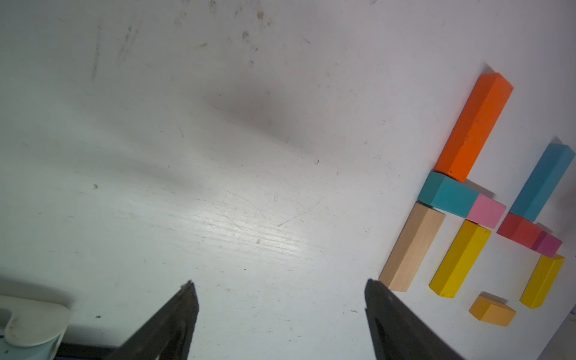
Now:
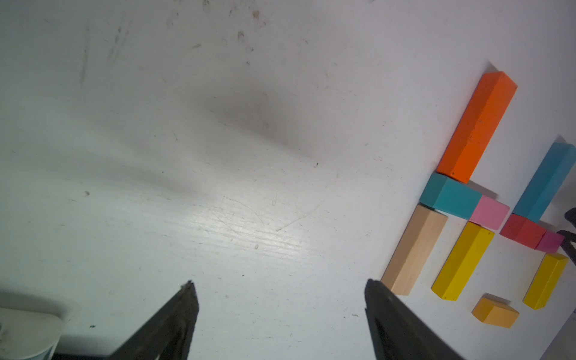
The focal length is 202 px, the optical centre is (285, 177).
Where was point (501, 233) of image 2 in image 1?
[498, 232]
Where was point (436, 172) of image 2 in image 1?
[434, 170]
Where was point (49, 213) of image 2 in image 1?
[58, 205]
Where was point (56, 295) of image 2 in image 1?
[64, 285]
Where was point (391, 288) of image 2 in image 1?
[389, 285]
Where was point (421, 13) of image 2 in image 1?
[420, 15]
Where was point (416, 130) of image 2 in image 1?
[414, 130]
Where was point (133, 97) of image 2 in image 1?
[142, 93]
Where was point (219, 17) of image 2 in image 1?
[225, 17]
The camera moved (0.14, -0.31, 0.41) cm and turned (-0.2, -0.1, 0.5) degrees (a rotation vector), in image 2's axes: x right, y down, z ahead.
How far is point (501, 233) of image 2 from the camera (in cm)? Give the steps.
Same point in image 1: (498, 232)
Lens distortion: small
With the camera's turn undone = (498, 232) rotated by (0.2, 0.1, -0.5) degrees = (499, 229)
Parallax in y = 229 − 233 = -4 px, too small to triangulate
Depth ≈ 25.1 cm
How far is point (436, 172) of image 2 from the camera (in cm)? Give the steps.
Same point in image 1: (434, 170)
Lens distortion: small
With the camera's turn undone = (434, 170) rotated by (0.2, 0.1, -0.5) degrees = (434, 168)
Parallax in y = 168 − 172 = -4 px, too small to triangulate
Depth ≈ 19.1 cm
